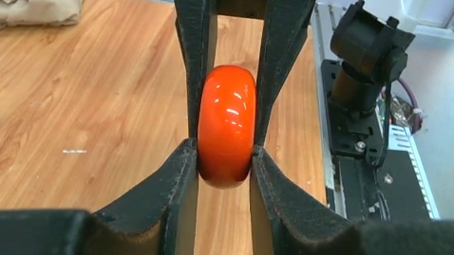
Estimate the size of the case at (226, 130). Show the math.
Physical span ≈ 4.6 cm
Edges: (224, 188), (229, 65)
Span in pixels = √((229 − 224)² + (188 − 65)²) = 123 px
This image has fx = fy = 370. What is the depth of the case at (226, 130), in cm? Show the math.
Depth = focal length × physical span ÷ span in pixels = 370 × 4.6 ÷ 123 = 13.8 cm
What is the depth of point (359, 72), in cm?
47.9
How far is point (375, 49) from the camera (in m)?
0.425
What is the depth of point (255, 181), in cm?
10.9
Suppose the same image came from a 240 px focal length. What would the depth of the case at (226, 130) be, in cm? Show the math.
Depth = focal length × physical span ÷ span in pixels = 240 × 4.6 ÷ 123 = 9.0 cm
